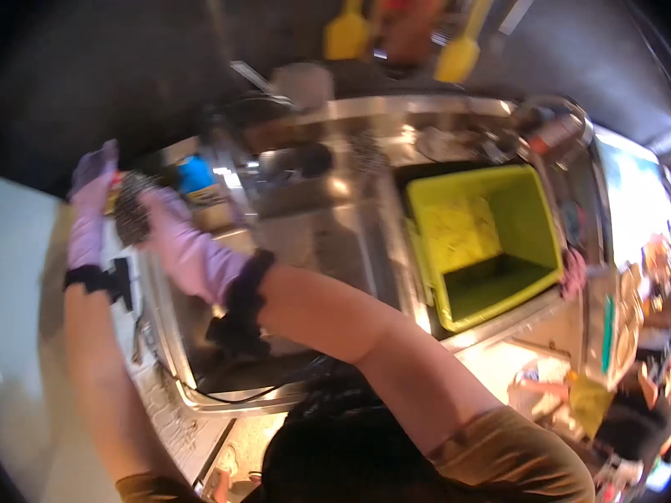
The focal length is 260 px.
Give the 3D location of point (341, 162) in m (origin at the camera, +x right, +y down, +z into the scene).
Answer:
(0.012, -0.196, 0.547)

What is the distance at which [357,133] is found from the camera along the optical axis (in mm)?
527

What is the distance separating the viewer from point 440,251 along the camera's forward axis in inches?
30.96

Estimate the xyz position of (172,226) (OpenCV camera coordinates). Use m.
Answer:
(-0.178, -0.028, 0.241)

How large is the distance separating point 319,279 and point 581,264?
793 millimetres

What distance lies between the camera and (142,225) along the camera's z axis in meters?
0.247

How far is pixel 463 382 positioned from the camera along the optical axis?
0.170m

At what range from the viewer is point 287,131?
16.43 inches

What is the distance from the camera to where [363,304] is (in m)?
0.213

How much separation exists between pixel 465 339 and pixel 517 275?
0.427m

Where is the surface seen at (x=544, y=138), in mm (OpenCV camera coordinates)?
(612, -338, 517)

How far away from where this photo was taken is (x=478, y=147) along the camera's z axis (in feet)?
1.873

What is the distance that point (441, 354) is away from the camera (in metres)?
0.191

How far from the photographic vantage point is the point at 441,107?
491 millimetres
